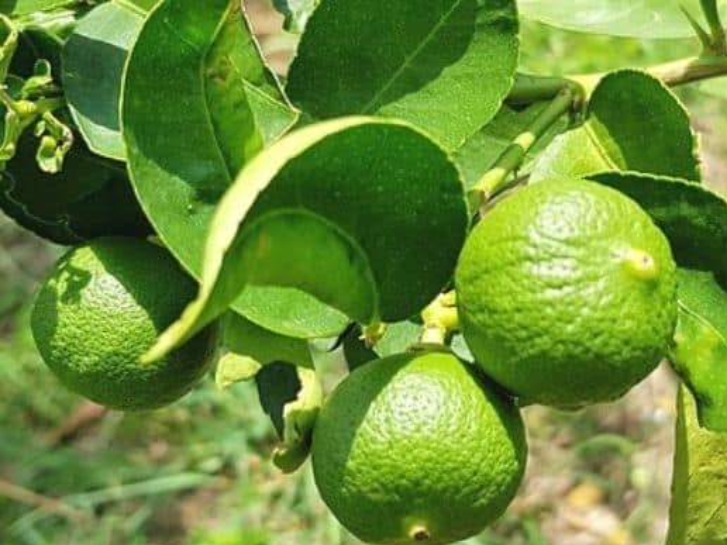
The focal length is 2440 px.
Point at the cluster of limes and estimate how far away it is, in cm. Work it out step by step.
Pixel: (410, 406)
Edge pixels: (61, 378), (669, 338)
Span in the image = sqrt((669 - 61)^2 + (378 - 338)^2) = 609 px
Physical span: about 13.1 cm
Distance from the camera = focal length * physical span / span in the image = 2440 * 13.1 / 609 = 52.5 cm
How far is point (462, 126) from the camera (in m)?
0.570
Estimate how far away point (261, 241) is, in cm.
47.9
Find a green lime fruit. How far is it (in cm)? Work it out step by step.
Pixel: (568, 293)
Edge pixels: (548, 180), (582, 406)
Span in the image = sqrt((582 - 548)^2 + (406 - 180)^2) = 229 px
Physical span: about 4.9 cm
Distance from the camera = focal length * physical span / span in the image = 2440 * 4.9 / 229 = 52.2 cm
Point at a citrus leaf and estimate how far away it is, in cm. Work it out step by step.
Pixel: (336, 224)
Edge pixels: (150, 354), (460, 185)
Span in the image = sqrt((460 - 150)^2 + (354 - 185)^2) = 353 px
Physical span: about 7.3 cm
Distance from the camera = focal length * physical span / span in the image = 2440 * 7.3 / 353 = 50.5 cm
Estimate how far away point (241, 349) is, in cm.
57.1
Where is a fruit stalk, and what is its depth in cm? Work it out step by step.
Pixel: (527, 140)
Edge pixels: (471, 210), (579, 85)
Span in the image = sqrt((579 - 471)^2 + (210 - 85)^2) = 165 px
Physical span: about 4.0 cm
Distance from the camera = focal length * physical span / span in the image = 2440 * 4.0 / 165 = 59.2 cm
